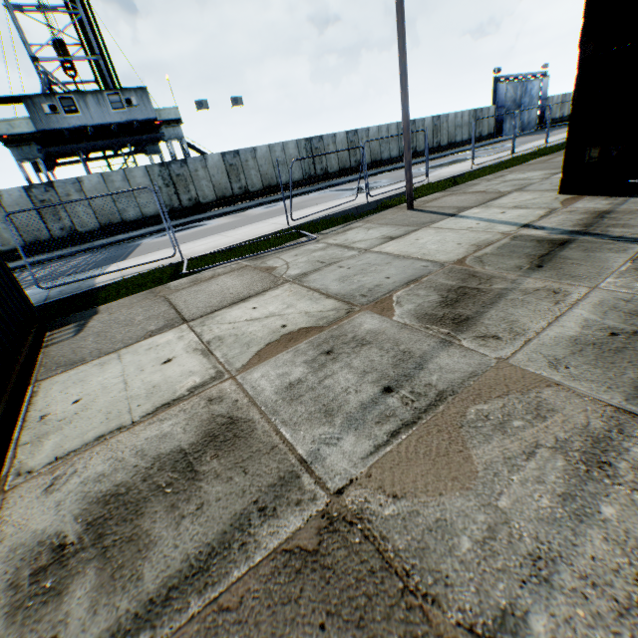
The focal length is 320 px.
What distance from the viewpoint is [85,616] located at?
176 centimetres

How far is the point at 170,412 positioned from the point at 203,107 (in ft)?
87.2

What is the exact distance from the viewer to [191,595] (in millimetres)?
1757

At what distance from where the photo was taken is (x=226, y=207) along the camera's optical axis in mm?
22234

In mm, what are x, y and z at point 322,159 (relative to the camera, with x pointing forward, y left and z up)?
(26062, -285, 12991)

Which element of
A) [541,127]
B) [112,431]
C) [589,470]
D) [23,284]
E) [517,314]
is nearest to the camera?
[589,470]

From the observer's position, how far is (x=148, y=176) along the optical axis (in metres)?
19.7

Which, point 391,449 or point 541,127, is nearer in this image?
point 391,449

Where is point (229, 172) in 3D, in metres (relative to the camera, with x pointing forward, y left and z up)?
(22.34, 6.25, 10.23)

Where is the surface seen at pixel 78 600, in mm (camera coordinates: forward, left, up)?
(1839, 1388, -1623)

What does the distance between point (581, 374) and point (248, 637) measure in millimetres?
2975

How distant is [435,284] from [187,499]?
4068 mm

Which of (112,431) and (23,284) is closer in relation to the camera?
(112,431)

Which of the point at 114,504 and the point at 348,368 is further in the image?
the point at 348,368

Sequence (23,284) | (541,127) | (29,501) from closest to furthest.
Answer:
(29,501), (23,284), (541,127)

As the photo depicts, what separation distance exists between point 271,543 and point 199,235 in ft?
47.7

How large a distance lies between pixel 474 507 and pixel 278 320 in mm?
3332

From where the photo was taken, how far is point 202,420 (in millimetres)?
3023

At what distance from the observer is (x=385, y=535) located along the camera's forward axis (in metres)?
1.85

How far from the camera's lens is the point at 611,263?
4.32 m

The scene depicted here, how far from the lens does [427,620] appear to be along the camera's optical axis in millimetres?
1491

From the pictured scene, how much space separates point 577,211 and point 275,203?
55.8 ft

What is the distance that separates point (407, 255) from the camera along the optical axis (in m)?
6.16
